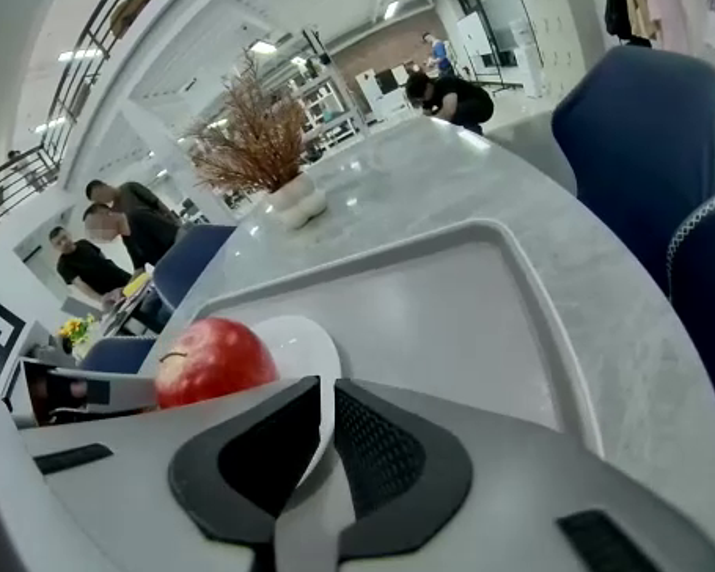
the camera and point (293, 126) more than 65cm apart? no
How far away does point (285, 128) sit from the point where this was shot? It's 29.9cm away.
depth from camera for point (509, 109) I'd estimate 263.0cm.
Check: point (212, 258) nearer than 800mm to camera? yes
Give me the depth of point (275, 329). 21.2cm.
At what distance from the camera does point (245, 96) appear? Close to 24.9cm.
